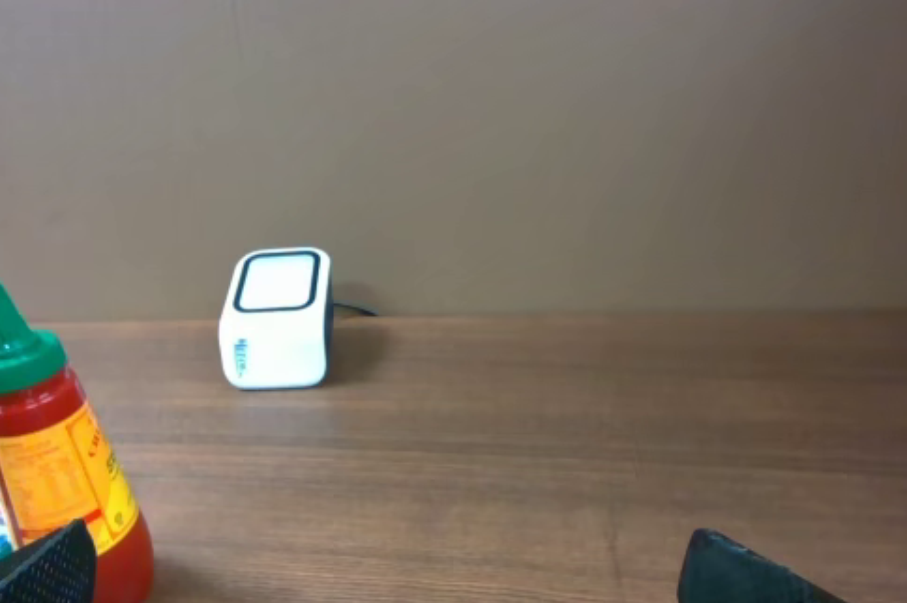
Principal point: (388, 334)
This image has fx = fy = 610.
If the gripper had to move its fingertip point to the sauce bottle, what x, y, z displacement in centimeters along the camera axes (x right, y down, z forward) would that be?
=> (-14.8, 2.0, 16.9)
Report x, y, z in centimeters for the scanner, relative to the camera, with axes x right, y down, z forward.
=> (-9.2, -1.3, 50.1)
